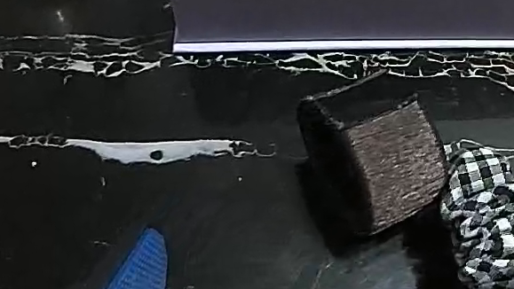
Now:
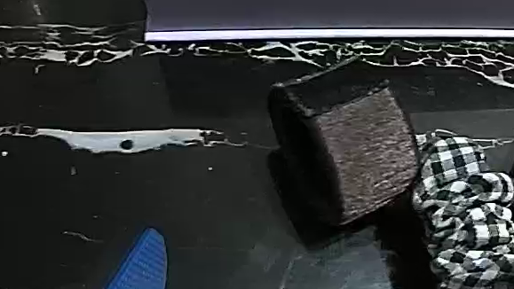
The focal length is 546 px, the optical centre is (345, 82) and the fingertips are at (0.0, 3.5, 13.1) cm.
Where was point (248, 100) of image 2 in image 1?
[277, 111]
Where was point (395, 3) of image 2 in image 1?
[420, 15]
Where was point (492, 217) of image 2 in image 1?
out of view
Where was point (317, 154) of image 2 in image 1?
[347, 166]
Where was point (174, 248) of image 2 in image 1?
[185, 253]
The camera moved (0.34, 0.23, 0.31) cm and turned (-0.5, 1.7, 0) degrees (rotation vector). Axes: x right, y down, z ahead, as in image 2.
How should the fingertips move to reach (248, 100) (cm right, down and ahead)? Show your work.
Same point in image 1: (277, 111)
Lens distortion: too large to triangulate
Estimated depth ~ 18.3 cm
Right of the camera = (x - centre x) * depth / focal length = (248 - 345) * 18.3 / 546 = -3.3 cm
Down from the camera = (y - centre y) * depth / focal length = (100 - 82) * 18.3 / 546 = 0.6 cm
From the fingertips = (right, down, depth) - fingertips = (-3.3, 0.6, 18.3) - (0.0, 3.5, 13.1) = (-3.3, -2.9, 5.2) cm
Between the fingers? no
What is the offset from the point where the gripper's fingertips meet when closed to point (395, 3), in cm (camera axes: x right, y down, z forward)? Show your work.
Same point in image 1: (420, 15)
Lens distortion: small
Without the rotation = (420, 15) rotated by (0.5, -1.7, 0) degrees = (404, 10)
Parallax in x = 404 - 395 = 9 px, too small to triangulate
Estimated depth ~ 19.4 cm
Right of the camera = (x - centre x) * depth / focal length = (395 - 345) * 19.4 / 546 = 1.8 cm
Down from the camera = (y - centre y) * depth / focal length = (3 - 82) * 19.4 / 546 = -2.8 cm
From the fingertips = (right, down, depth) - fingertips = (1.8, -2.8, 19.4) - (0.0, 3.5, 13.1) = (1.8, -6.3, 6.3) cm
Between the fingers? no
